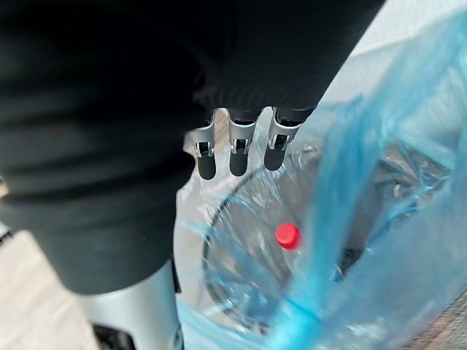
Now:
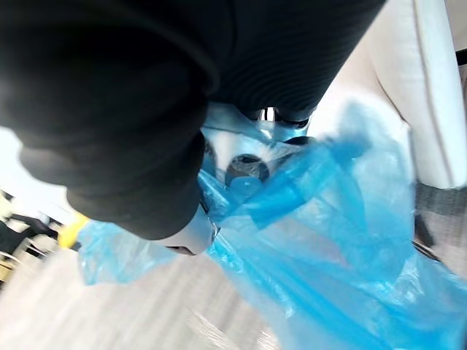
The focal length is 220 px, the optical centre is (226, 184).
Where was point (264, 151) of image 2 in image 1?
moved
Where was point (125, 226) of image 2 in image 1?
on the gripper
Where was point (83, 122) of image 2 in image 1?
on the gripper
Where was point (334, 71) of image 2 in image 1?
on the gripper
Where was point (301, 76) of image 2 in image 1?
on the gripper
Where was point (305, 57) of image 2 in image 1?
on the gripper
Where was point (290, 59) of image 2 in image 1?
on the gripper
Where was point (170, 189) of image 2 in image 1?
on the gripper
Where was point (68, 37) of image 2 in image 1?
on the gripper
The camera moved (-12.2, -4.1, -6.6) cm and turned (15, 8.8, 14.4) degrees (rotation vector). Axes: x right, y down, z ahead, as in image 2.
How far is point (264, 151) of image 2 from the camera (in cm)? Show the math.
Match in image 1: it moved, so can't triangulate
Estimated depth ≈ 11.1 cm
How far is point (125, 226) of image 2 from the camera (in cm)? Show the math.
Match in image 1: it moves with the camera, so can't triangulate
Estimated depth ≈ 7.3 cm
